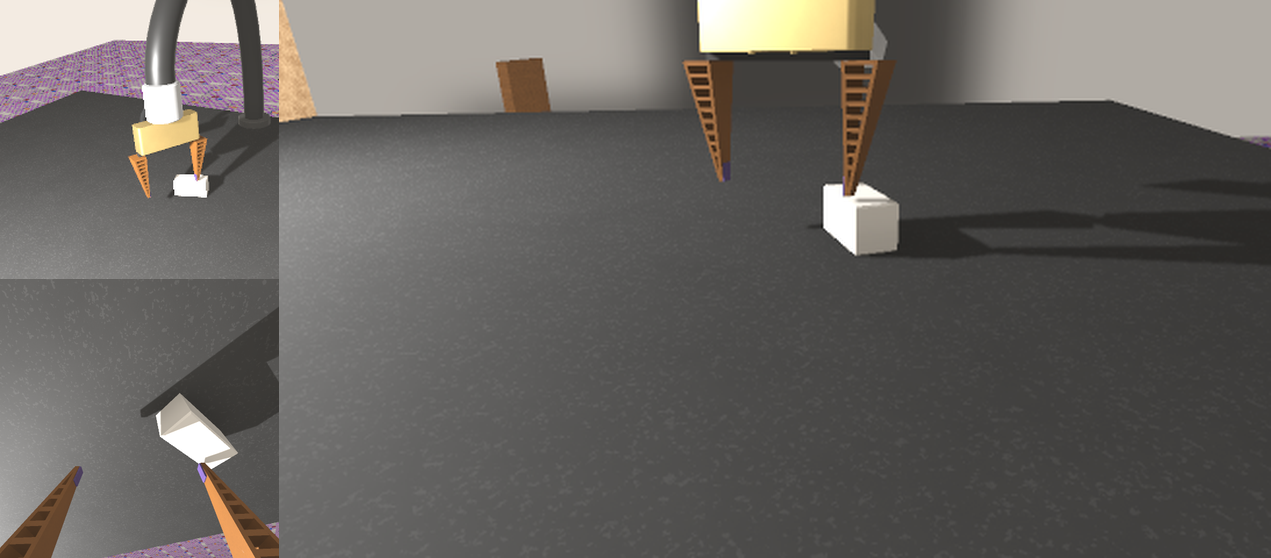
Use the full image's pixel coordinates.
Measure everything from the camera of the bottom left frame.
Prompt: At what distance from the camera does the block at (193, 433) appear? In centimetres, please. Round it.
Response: 11 cm.

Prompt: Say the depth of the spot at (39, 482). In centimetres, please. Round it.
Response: 20 cm.

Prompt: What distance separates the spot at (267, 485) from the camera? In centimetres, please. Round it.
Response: 21 cm.

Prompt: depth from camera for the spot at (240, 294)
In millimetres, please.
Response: 92 mm.

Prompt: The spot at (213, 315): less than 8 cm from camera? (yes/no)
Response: No.

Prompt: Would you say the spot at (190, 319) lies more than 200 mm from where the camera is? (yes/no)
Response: No.

